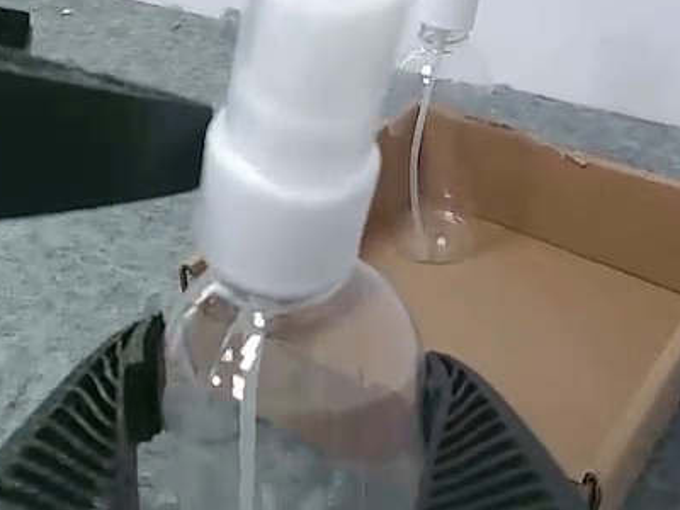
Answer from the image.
distance camera the point at (179, 22)
Give it in millimeters.
645 mm

what is distance of the point at (77, 284) to the camera
Give it in millimeters.
338 mm

Guess how far the point at (308, 140) is from the lens. Give it in millimeters.
89 mm

What's the straight distance from the point at (179, 22) over to the point at (145, 403)? Give it in millimeters.
580 mm

How far does the camera sit from the point at (145, 403)? Give it in millimeters.
121 mm

What's the depth of the point at (89, 311) in this frame? Give it in millimeters.
327 mm

